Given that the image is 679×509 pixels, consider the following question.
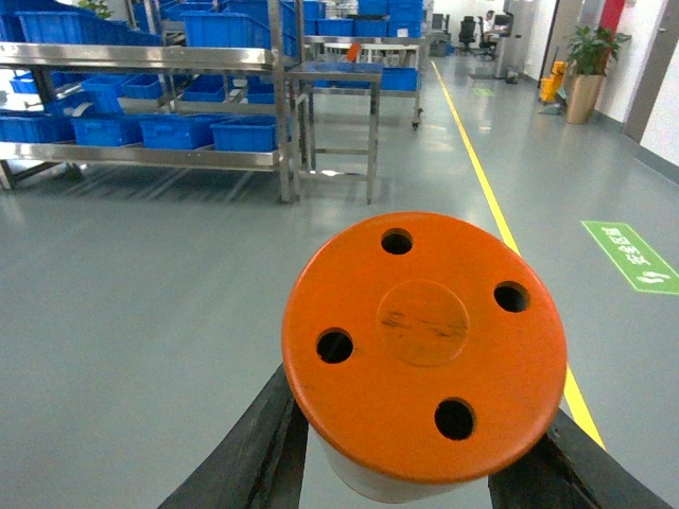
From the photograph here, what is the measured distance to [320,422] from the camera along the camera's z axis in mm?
63

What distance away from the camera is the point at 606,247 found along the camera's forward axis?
224.6cm

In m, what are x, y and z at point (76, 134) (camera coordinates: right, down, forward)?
(-1.619, -0.777, 2.539)

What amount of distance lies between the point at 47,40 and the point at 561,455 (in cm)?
293.9

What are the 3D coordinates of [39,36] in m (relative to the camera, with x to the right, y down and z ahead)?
(-1.602, -1.186, 2.217)

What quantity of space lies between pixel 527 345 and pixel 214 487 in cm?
5.1

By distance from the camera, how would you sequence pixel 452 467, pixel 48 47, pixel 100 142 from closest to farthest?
1. pixel 452 467
2. pixel 48 47
3. pixel 100 142

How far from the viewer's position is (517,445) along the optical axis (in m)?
0.062

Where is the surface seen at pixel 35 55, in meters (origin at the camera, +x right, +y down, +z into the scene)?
(-1.645, -1.100, 2.244)

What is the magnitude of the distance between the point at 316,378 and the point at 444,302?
0.023 m

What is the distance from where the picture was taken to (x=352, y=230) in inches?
2.85

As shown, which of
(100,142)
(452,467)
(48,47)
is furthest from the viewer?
(100,142)

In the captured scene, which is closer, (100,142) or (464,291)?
(464,291)

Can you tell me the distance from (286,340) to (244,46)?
238.8cm

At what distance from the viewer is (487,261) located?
6.8 centimetres

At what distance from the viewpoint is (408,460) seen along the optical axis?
60mm

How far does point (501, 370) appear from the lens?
64 mm

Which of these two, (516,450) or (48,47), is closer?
(516,450)

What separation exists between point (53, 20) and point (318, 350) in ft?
9.436

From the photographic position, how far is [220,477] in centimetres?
6.3

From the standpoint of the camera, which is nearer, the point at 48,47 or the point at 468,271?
the point at 468,271

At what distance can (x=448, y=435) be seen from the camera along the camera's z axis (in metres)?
0.066
